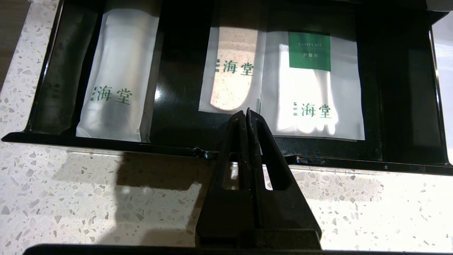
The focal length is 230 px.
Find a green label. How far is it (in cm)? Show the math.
Pixel: (309, 43)
Edge pixels: (289, 50), (330, 52)
Size in pixels = √((330 − 289)² + (52 − 50)²) = 41 px
Real size ≈ 2.8 cm
Depth = focal length × real size / size in pixels = 230 × 2.8 / 41 = 15.7 cm
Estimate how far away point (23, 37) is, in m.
0.168
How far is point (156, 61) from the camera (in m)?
0.152
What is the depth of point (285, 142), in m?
0.146
